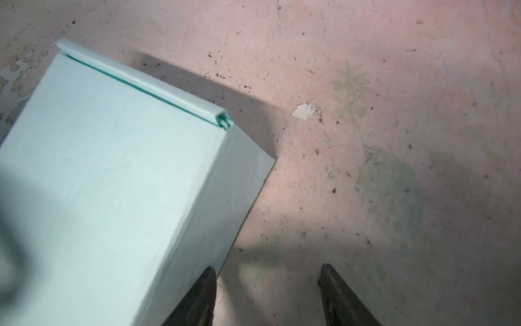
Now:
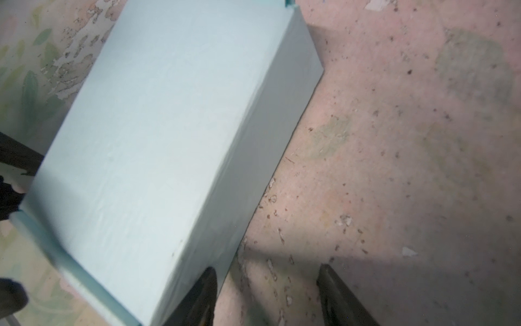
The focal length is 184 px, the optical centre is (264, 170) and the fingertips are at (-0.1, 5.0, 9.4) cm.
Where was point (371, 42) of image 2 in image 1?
[298, 154]
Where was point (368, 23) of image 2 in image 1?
[294, 132]
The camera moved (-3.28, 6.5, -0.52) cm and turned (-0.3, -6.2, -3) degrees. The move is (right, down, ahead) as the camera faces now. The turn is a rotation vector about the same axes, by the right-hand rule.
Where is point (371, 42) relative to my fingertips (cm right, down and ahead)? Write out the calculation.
In image 1: (298, 154)
Lens distortion: small
Corrected for the turn = (298, 154) rotated by (0.3, 6.2, 3) degrees = (320, 155)
Shift in y = 155 - 42 = 113 px
Pixels from centre = 155 - 170 = -15 px
Depth = (focal length * move down - pixels from centre * move ahead) / shift = (184 * 6.5 - (-15) * (-0.52)) / 113 = (1196 - 7.8) / 113 = 1188.2 / 113 = 10.5 cm
Right of the camera: about 6.1 cm
Down from the camera: about -6.8 cm
Offset = (right, down, depth) - fingertips = (6.1, -6.8, 10.5) - (-0.1, 5.0, 9.4) = (6.2, -11.8, 1.1) cm
If I closed now, would that point be between the fingertips? no
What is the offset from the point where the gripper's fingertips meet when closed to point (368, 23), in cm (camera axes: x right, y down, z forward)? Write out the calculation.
In image 1: (294, 132)
Lens distortion: small
Corrected for the turn = (294, 132) rotated by (0.3, 6.2, 3) degrees = (317, 132)
Shift in y = 132 - 23 = 109 px
Pixels from centre = 132 - 170 = -38 px
Depth = (focal length * move down - pixels from centre * move ahead) / shift = (184 * 6.5 - (-38) * (-0.52)) / 109 = (1196 - 19.76) / 109 = 1176.24 / 109 = 10.8 cm
Right of the camera: about 6.0 cm
Down from the camera: about -8.1 cm
Offset = (right, down, depth) - fingertips = (6.0, -8.1, 10.8) - (-0.1, 5.0, 9.4) = (6.1, -13.1, 1.4) cm
If I closed now, would that point be between the fingertips? no
